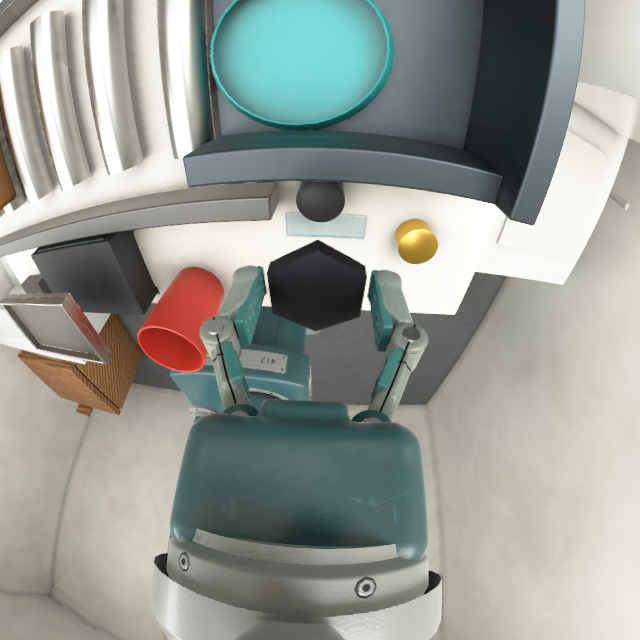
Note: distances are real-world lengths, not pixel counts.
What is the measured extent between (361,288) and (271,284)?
38 mm

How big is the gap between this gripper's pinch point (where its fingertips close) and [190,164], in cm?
10.1

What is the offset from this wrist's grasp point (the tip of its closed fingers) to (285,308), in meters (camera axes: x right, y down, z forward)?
(-0.014, 0.007, 0.005)

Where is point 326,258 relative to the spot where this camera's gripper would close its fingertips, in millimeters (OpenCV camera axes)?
(4, -11, -14)

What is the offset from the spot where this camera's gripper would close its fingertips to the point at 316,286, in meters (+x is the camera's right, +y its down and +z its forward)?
(0.000, -0.001, -0.006)

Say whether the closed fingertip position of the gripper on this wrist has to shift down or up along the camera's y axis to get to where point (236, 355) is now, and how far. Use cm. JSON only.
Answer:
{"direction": "down", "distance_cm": 2.4}

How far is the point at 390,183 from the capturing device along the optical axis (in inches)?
5.20

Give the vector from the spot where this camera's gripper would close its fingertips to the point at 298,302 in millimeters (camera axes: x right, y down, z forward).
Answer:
(-8, 5, 1)

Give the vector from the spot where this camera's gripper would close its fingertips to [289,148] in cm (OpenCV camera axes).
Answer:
(-1.4, -7.4, 0.1)

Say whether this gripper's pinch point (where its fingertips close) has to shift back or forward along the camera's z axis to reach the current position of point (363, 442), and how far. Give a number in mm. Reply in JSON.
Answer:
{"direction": "back", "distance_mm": 64}

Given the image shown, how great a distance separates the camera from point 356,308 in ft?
0.407

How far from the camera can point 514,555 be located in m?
0.768

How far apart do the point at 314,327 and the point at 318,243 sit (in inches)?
1.69

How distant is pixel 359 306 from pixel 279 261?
0.041 m

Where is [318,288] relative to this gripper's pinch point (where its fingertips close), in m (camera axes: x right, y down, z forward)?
(0.001, -0.001, -0.005)

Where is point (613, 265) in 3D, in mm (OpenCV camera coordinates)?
(1015, -188, 558)

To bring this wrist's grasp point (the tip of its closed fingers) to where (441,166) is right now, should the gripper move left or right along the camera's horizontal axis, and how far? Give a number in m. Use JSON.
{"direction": "right", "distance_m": 0.066}

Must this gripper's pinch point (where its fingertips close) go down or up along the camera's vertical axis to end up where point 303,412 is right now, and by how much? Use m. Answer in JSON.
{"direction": "down", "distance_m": 0.035}

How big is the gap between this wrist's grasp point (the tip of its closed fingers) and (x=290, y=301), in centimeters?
1.2

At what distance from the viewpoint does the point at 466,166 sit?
0.119 metres
